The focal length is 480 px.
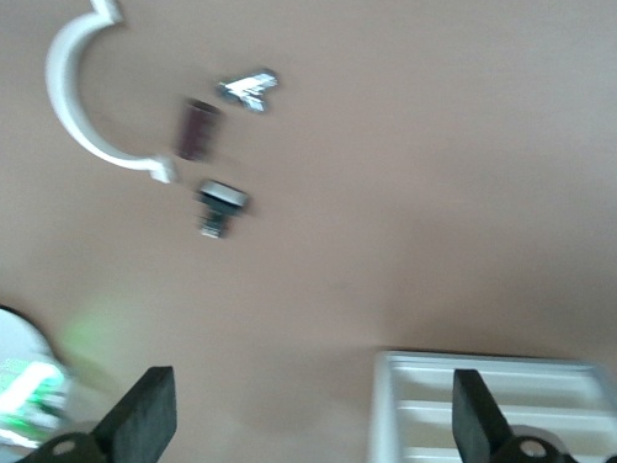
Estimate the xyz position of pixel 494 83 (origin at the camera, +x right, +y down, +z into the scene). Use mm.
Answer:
(194, -155, 479)

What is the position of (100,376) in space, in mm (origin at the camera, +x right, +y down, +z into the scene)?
(-296, 206, 708)

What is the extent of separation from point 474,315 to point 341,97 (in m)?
0.319

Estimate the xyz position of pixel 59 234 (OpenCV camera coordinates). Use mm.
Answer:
(-310, 3, 619)

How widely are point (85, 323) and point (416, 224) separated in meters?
0.464

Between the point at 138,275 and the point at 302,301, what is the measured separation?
0.697 ft

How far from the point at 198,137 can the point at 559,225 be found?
420 millimetres

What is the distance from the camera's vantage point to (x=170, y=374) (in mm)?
156

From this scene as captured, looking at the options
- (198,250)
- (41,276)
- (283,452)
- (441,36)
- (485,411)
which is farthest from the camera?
(283,452)

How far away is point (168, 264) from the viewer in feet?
2.023

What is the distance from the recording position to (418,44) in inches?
18.67

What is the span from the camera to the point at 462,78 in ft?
1.579

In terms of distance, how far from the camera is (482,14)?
0.454m

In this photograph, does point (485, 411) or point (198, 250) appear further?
point (198, 250)

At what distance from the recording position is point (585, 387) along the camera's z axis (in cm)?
58.7

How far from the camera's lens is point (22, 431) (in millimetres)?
711

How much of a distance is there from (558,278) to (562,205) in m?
0.097

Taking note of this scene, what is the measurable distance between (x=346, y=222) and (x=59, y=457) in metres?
0.472

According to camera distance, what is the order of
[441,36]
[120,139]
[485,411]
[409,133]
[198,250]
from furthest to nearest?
1. [198,250]
2. [120,139]
3. [409,133]
4. [441,36]
5. [485,411]

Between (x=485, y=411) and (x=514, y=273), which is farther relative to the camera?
(x=514, y=273)

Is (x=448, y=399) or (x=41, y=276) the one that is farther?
(x=41, y=276)

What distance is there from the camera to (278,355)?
2.149ft

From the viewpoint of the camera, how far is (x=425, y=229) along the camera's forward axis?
21.88 inches
